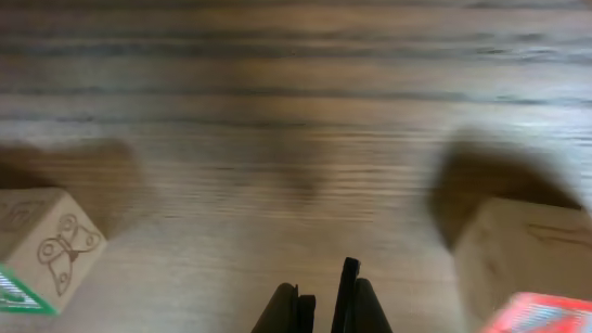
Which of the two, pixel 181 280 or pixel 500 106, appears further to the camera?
pixel 181 280

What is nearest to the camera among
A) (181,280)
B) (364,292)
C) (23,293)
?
(364,292)

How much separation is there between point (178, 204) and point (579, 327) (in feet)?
0.38

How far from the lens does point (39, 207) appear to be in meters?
0.11

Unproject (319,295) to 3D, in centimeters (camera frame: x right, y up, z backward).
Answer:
(1.0, -5.3, -14.3)

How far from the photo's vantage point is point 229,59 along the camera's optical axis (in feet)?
0.27

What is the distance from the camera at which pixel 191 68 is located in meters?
0.09

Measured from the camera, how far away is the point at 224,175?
106mm

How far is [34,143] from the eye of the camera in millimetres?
108

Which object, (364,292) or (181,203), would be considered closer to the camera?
(364,292)

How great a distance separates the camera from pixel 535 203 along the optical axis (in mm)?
98

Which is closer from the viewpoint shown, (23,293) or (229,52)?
(229,52)

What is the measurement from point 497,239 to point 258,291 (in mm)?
96

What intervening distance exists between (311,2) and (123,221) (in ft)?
0.33

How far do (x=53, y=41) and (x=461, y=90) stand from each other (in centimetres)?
9.7

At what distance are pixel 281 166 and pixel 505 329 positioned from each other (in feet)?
0.23

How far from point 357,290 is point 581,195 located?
0.225ft

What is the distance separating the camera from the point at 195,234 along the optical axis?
12.7 centimetres

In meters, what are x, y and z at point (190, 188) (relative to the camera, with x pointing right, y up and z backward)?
(-0.033, -0.007, -0.112)

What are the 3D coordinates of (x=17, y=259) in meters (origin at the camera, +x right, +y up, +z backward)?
(-0.081, -0.027, -0.102)

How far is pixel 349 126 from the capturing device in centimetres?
9.0

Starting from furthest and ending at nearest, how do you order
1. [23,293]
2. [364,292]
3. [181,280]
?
[181,280] → [23,293] → [364,292]

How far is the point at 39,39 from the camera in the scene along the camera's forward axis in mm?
85
